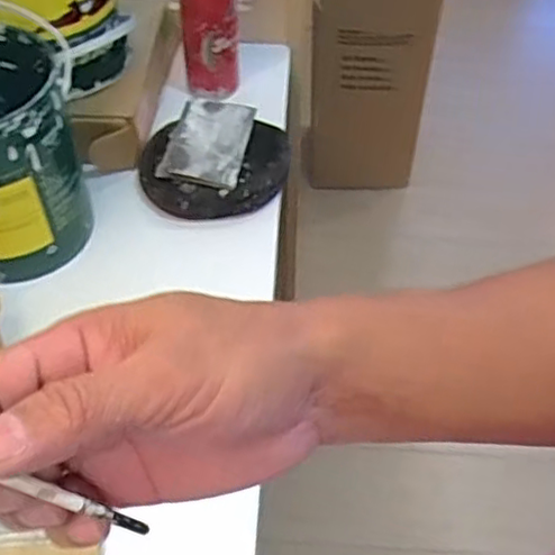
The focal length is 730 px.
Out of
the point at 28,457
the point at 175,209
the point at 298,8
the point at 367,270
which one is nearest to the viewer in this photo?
the point at 28,457

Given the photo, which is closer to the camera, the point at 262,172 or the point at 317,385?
the point at 317,385

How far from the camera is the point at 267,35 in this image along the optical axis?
1399mm

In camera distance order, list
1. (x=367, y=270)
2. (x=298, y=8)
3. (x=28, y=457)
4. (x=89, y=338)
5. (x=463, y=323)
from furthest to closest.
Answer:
(x=367, y=270) > (x=298, y=8) > (x=463, y=323) > (x=89, y=338) > (x=28, y=457)

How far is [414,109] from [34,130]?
1.21 m

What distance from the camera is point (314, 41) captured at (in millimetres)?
1469

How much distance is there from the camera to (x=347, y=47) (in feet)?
4.94

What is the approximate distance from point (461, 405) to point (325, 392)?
70mm

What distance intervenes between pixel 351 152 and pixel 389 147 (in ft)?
0.31

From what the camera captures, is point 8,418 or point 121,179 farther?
point 121,179

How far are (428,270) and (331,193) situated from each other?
307mm

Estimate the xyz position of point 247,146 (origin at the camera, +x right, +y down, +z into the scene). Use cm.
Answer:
(-3.3, -14.8, 82.0)

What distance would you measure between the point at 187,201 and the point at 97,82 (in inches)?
7.21

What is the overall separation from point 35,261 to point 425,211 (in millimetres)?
1269

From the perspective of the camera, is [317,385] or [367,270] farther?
[367,270]

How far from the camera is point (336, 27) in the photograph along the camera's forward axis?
4.806ft

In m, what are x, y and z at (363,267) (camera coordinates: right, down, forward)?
(0.205, -0.023, 1.749)

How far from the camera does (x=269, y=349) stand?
266mm

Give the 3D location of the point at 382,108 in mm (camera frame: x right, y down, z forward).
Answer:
(242, -390, 1678)

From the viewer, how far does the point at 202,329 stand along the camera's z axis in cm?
26.1

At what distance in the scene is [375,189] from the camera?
186.2cm

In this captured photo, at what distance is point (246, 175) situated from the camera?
0.81 meters

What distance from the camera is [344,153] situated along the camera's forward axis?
1.77 meters
